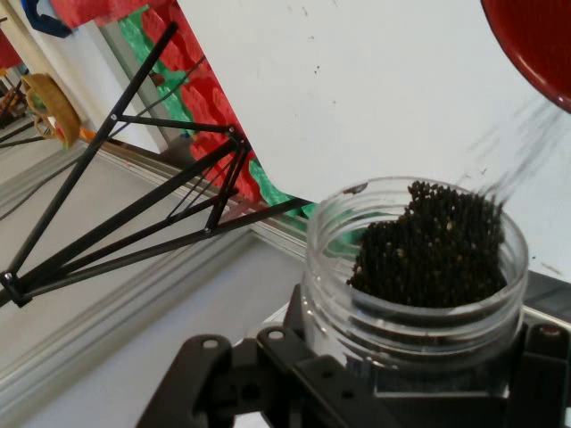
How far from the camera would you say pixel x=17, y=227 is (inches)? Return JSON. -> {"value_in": 74}
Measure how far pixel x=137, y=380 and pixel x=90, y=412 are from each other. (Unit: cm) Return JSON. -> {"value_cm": 9}
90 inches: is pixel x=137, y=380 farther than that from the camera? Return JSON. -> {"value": false}
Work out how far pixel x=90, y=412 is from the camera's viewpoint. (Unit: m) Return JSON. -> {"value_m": 0.91}
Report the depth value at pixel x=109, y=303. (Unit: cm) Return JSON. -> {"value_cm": 105}
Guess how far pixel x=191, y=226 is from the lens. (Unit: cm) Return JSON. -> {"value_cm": 133}
